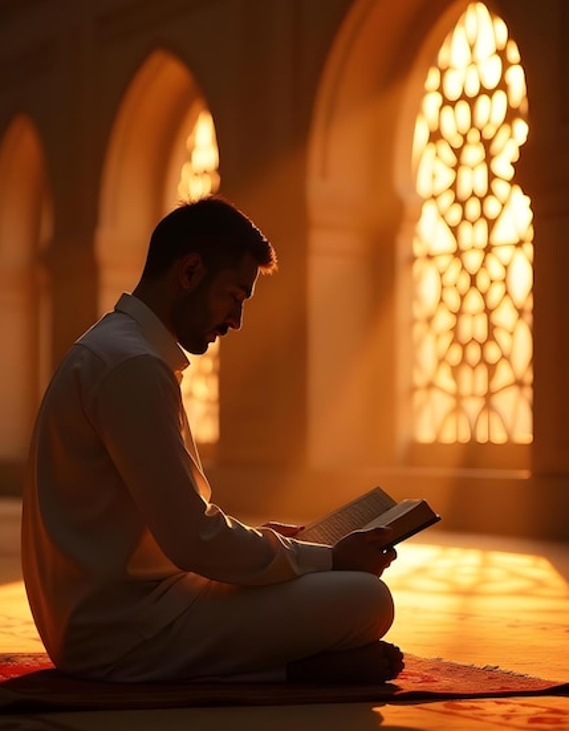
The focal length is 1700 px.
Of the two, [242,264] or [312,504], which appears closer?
[242,264]

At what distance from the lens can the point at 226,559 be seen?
352cm

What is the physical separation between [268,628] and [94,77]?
1149 cm

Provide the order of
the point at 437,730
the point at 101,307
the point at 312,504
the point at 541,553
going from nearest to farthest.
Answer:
1. the point at 437,730
2. the point at 541,553
3. the point at 312,504
4. the point at 101,307

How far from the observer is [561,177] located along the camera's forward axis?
944cm

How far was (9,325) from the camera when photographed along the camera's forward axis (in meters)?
16.6

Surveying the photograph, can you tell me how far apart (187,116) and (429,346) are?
3.81m

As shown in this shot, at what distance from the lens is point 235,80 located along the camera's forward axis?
1249 centimetres

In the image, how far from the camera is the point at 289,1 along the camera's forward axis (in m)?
12.0

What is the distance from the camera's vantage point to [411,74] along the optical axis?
11717 mm

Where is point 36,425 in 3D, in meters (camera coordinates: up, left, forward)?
(-0.13, 0.54, 3.73)

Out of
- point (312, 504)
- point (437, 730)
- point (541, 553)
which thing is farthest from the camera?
point (312, 504)

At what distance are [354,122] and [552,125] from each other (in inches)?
99.1

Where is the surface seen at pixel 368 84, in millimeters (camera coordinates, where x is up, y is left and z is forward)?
(1948, -579, 11809)

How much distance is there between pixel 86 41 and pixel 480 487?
21.4 ft

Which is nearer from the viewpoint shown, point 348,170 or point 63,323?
point 348,170

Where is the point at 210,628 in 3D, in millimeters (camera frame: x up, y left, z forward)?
(-559, 158, 3624)

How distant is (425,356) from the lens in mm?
11739

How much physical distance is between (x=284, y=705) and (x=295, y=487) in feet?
27.2

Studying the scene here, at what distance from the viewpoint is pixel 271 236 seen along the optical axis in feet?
39.5

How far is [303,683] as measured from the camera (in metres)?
3.70

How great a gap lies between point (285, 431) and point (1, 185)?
566 cm

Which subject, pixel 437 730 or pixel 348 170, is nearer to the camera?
pixel 437 730
